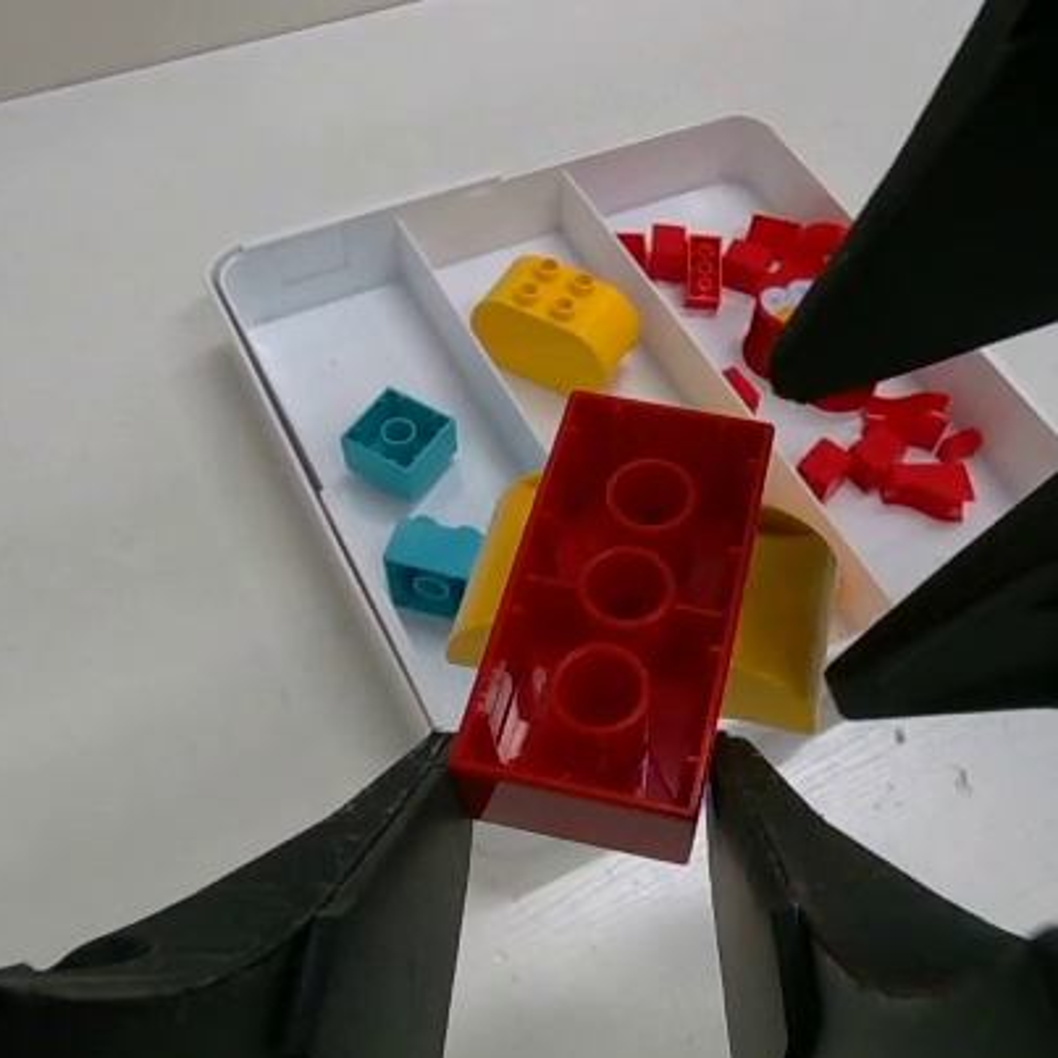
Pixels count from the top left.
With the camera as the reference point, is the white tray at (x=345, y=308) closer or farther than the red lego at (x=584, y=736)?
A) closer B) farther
B
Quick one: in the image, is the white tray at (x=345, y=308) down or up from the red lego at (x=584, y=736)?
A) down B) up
B
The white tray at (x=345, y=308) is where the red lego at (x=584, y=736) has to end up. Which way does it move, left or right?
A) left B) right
A
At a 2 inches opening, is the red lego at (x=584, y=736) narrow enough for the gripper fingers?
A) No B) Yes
B
